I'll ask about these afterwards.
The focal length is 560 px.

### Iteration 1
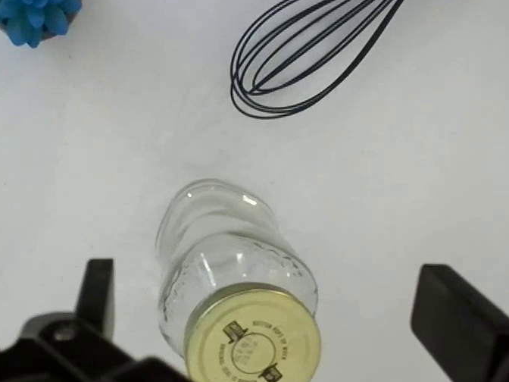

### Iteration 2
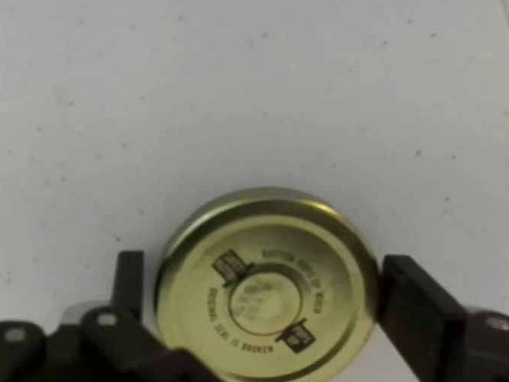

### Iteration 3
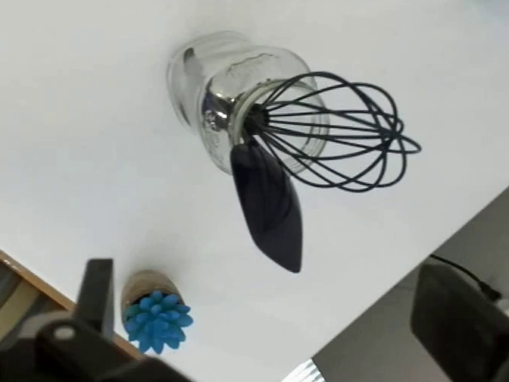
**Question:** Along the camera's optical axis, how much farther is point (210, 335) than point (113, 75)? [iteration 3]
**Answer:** ~13.3 centimeters

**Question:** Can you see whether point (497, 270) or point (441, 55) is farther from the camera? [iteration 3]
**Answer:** point (497, 270)

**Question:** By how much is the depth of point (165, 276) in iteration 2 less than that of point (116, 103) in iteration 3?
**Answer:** 31.8 centimeters

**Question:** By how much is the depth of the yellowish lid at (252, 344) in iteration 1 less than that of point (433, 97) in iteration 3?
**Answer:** 32.3 centimeters

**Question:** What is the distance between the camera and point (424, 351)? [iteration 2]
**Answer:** ~14.5 centimeters

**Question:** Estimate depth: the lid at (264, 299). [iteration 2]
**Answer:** ~16.2 centimeters

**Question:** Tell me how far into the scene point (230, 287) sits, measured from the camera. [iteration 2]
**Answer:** ~15.9 centimeters

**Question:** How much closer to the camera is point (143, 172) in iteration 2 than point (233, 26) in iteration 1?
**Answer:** 22.9 centimeters

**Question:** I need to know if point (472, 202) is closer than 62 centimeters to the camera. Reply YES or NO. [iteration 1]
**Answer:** YES

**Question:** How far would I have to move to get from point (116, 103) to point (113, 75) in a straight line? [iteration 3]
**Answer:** ~2.4 centimeters

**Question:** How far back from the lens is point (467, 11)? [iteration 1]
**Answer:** ~41.7 centimeters

